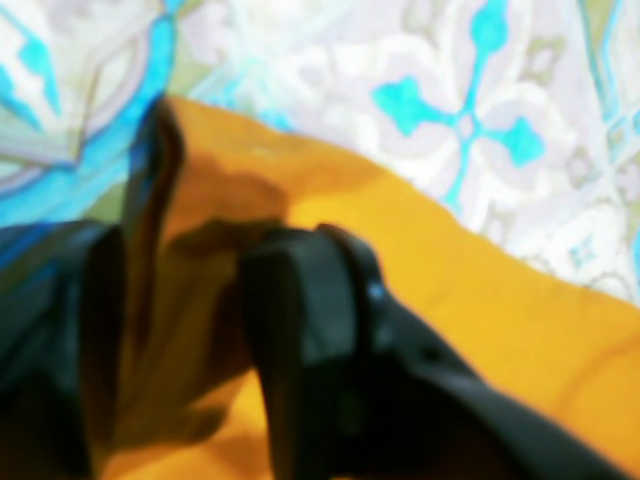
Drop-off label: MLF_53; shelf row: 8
Prompt: which one is more distant the surface at column 548, row 109 or the surface at column 253, row 135
Response: the surface at column 548, row 109

Prompt: The point at column 602, row 363 is how far from the surface at column 162, row 207?
Response: about 15.1 cm

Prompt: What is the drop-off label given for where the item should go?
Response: The drop-off label is MLF_53.

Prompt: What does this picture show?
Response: A blurry close-up shows dark gripper fingers over an orange-yellow cloth, which lies on a pale patterned surface with turquoise designs.

Prompt: Which would the camera see as farther away: the point at column 602, row 363 or the surface at column 162, row 207?
Response: the point at column 602, row 363

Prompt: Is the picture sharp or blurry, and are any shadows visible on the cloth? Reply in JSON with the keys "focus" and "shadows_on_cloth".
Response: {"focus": "blurry", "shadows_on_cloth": true}

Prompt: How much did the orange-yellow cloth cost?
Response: The photo can't show what the cloth cost, so I can't tell.

Prompt: Which is the closer of the two, the surface at column 191, row 92 or the surface at column 599, row 58?
Response: the surface at column 191, row 92

